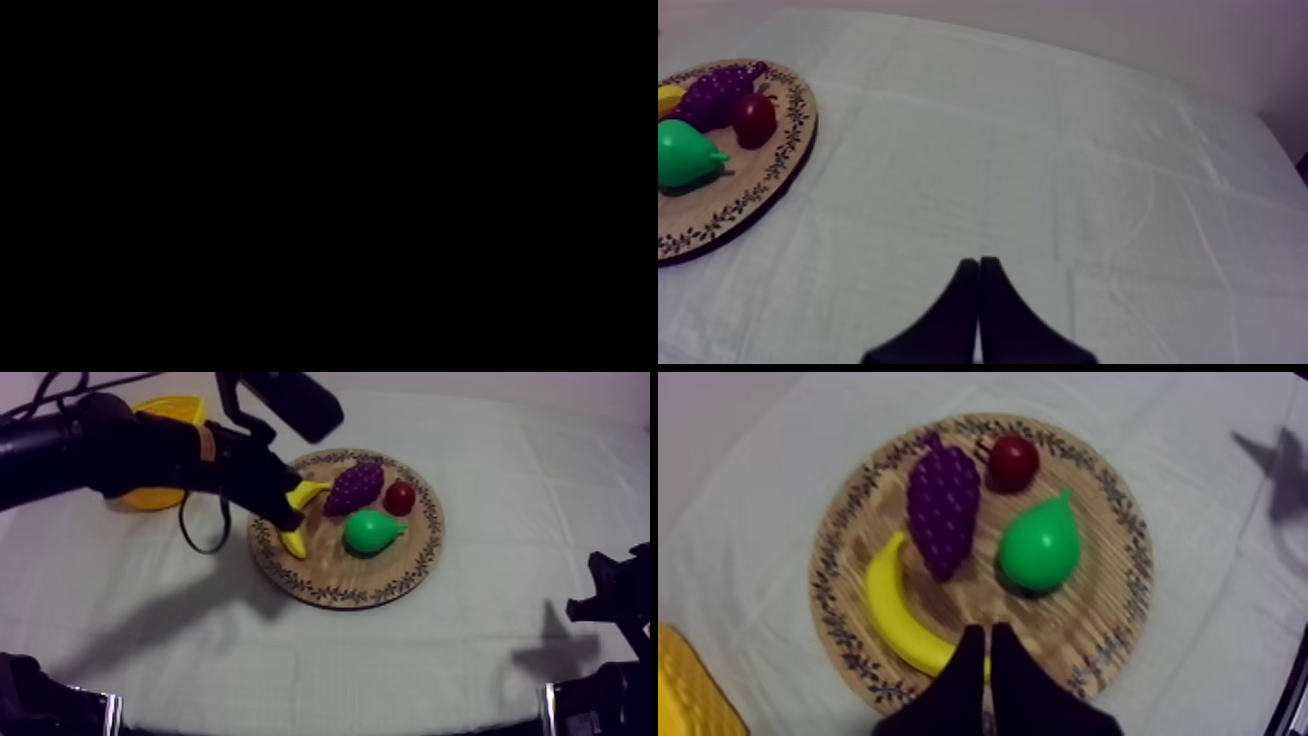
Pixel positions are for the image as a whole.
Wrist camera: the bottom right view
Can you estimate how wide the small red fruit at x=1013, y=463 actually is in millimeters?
48
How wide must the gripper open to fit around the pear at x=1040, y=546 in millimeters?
68
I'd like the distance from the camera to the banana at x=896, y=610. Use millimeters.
301
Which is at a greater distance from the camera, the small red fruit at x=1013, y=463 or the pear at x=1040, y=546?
small red fruit
